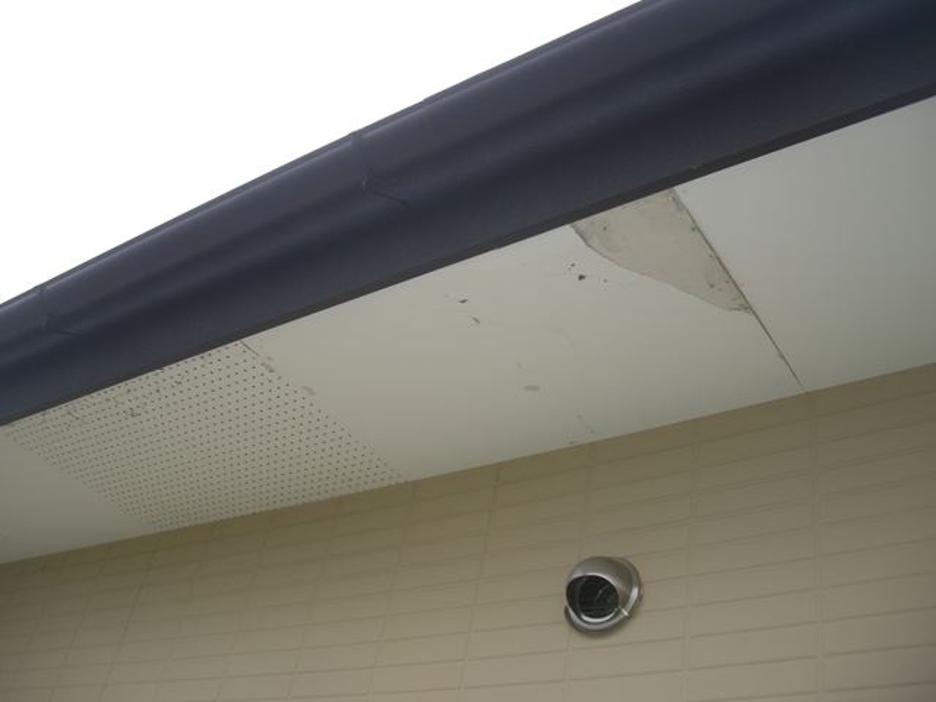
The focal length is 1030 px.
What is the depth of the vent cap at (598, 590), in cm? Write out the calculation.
Edges: (602, 555), (602, 633)
Real size ≈ 13.9 cm
Size in the image = 633 − 555 = 78 px
Depth = focal length × real size / size in the image = 1030 × 13.9 / 78 = 183.6 cm
